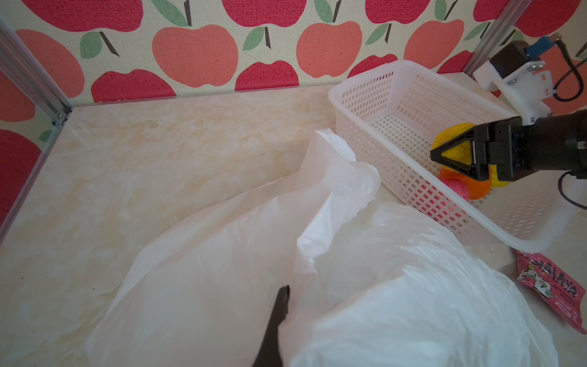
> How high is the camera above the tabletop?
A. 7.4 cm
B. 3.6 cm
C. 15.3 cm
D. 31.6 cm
D
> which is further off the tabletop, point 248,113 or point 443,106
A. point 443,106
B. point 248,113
A
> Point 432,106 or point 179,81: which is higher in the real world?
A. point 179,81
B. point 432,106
B
